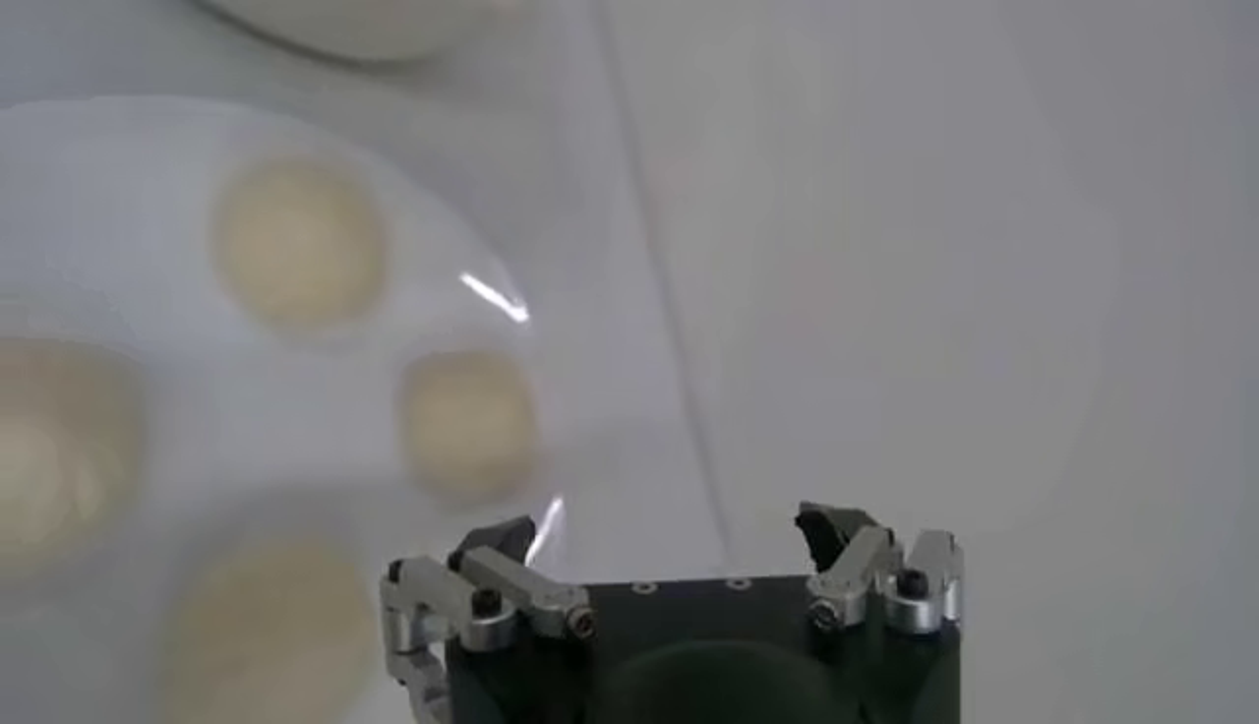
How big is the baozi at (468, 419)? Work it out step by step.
Real span: about 8.9 cm
Opposite edges: (468, 353), (468, 498)
Span in pixels = 498 - 353 = 145 px
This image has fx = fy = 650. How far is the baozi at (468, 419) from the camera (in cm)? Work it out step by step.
Depth = focal length * real span / span in pixels = 650 * 8.9 / 145 = 39.9 cm
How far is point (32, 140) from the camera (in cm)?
25.1
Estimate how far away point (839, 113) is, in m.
0.468
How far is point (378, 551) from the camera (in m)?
0.331
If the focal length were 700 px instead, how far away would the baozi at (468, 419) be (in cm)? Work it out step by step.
Depth = focal length * real span / span in pixels = 700 * 8.9 / 145 = 43.0 cm
